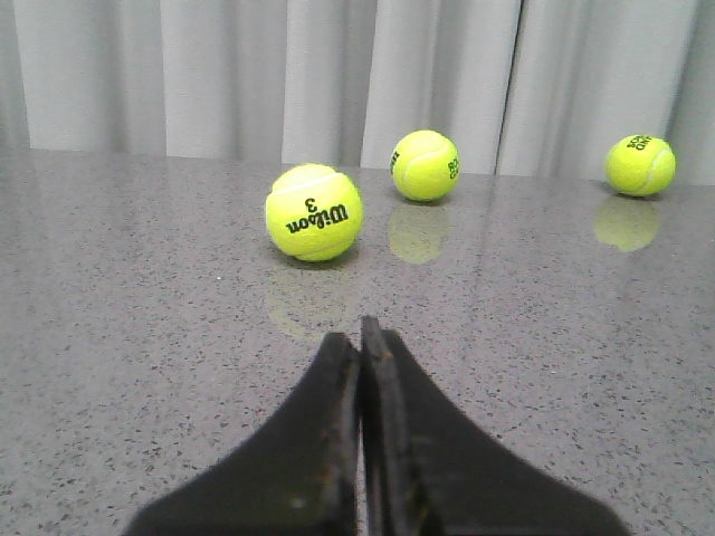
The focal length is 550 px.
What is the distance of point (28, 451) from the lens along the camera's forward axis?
21.8 centimetres

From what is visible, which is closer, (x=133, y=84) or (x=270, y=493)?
(x=270, y=493)

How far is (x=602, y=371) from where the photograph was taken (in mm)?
286

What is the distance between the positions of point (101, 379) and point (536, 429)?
203 millimetres

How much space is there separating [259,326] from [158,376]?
0.064 metres

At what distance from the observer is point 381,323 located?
321 millimetres

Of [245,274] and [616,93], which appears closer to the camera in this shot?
[245,274]

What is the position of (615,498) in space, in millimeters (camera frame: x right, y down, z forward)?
(97, 96, 209)

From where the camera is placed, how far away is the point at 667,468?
0.223m

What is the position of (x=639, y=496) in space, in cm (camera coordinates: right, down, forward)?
(10.7, 9.6, 20.9)

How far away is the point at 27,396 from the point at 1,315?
0.089m

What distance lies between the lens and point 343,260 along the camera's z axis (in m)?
0.405

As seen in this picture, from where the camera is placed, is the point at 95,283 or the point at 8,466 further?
the point at 95,283

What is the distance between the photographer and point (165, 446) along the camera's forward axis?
224 millimetres

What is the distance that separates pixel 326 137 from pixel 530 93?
0.239m

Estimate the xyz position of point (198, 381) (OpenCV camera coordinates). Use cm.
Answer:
(-7.7, 6.6, 26.4)

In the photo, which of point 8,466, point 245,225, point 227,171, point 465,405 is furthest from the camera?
point 227,171

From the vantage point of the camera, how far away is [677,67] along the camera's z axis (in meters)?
0.625

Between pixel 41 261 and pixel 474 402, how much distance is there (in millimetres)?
307

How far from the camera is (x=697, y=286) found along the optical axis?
1.269ft

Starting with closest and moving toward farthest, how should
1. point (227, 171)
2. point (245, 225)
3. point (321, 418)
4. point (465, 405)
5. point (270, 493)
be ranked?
point (270, 493)
point (321, 418)
point (465, 405)
point (245, 225)
point (227, 171)

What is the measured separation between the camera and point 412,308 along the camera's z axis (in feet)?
1.117

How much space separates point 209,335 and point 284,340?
4.1 cm
